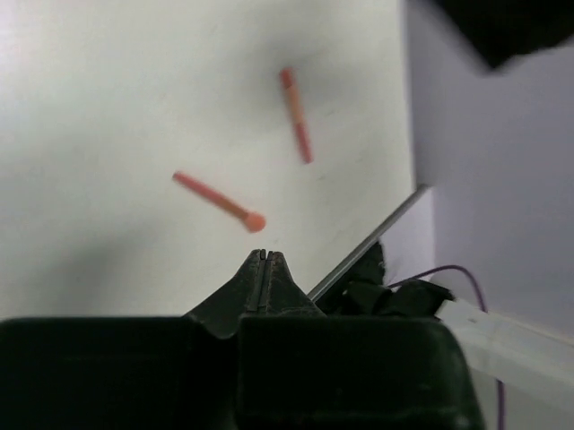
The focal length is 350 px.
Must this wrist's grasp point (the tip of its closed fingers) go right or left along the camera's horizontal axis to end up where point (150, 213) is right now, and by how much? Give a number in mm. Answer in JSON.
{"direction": "left", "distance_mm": 107}

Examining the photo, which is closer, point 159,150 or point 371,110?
point 159,150

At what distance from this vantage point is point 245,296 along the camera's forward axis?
9.3 cm

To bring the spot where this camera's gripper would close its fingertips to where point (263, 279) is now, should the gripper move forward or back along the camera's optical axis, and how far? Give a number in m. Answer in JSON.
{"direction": "back", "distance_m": 0.042}

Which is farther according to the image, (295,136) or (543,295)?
(543,295)

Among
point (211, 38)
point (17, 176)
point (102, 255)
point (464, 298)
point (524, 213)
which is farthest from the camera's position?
point (464, 298)

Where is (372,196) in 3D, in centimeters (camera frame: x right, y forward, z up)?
(14.7, 55.8, 3.5)

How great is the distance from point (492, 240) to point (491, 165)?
153 millimetres

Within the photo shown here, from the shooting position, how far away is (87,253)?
27.5 centimetres

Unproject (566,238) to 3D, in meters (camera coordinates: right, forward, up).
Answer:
(0.460, 0.559, -0.033)

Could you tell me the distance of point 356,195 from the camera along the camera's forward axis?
1.718 feet

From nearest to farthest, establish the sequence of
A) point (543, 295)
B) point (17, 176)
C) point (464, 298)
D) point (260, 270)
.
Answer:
point (260, 270) < point (17, 176) < point (543, 295) < point (464, 298)

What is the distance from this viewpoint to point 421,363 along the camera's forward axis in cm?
3.1

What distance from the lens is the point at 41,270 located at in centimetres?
25.5

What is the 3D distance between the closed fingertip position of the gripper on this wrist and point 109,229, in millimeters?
188

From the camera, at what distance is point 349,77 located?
1.502 feet

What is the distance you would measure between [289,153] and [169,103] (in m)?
0.154

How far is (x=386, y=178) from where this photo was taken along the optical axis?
575 mm

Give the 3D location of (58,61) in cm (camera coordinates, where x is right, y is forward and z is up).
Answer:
(-15.1, 23.7, 10.7)

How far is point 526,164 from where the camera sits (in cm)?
54.2

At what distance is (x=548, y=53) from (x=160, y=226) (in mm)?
527

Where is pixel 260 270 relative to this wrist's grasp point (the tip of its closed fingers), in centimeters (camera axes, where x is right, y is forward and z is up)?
(-0.1, -3.4, -0.1)

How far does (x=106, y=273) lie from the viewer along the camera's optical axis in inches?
11.34

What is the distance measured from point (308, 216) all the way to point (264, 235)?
0.077 m

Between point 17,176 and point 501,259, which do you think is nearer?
point 17,176

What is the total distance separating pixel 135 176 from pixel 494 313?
746 millimetres

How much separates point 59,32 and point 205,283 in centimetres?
24.1
